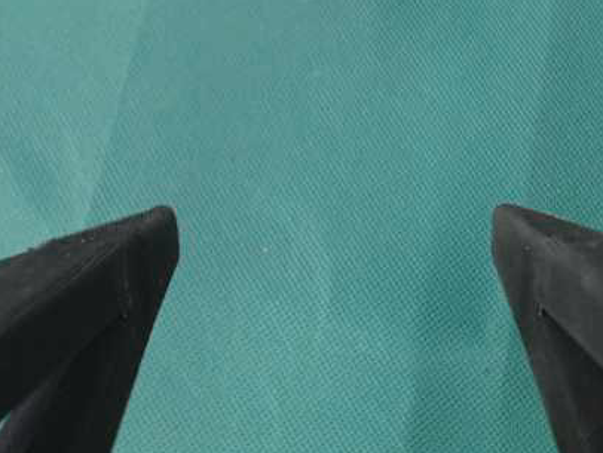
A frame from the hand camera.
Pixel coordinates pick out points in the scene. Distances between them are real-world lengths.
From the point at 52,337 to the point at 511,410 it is 17.1 centimeters.
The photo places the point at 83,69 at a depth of 26.7 centimeters.
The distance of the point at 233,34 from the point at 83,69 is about 4.3 centimeters.
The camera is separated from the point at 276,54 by 27.3 centimeters.
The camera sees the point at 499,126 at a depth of 27.3 centimeters.
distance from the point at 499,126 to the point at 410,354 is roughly 7.0 centimeters
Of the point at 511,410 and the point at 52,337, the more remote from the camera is the point at 511,410.
